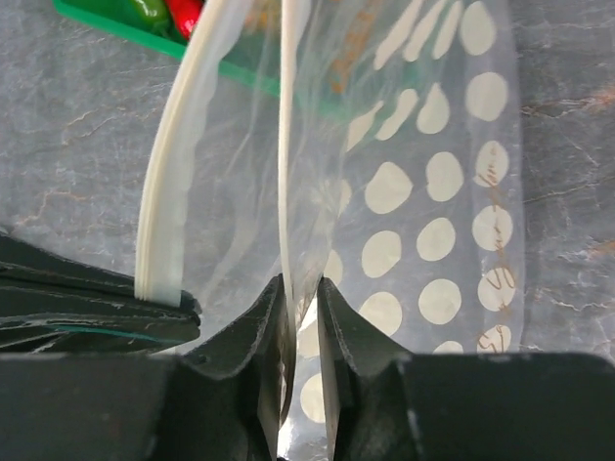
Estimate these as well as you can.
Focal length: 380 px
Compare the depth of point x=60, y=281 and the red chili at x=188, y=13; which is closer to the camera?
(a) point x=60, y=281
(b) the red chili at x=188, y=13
(a)
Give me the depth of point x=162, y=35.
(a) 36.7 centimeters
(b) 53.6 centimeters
(a)
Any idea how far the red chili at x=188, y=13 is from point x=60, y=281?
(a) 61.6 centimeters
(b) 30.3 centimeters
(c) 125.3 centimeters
(b)
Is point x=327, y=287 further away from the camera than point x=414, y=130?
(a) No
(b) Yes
(a)
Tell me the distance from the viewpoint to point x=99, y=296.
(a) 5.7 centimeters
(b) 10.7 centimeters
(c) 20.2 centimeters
(b)
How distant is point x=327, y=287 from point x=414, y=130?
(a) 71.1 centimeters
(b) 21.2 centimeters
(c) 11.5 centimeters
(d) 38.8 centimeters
(b)
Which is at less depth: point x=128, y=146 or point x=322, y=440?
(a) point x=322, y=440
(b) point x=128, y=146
(a)
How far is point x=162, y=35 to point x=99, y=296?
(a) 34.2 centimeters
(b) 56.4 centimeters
(a)
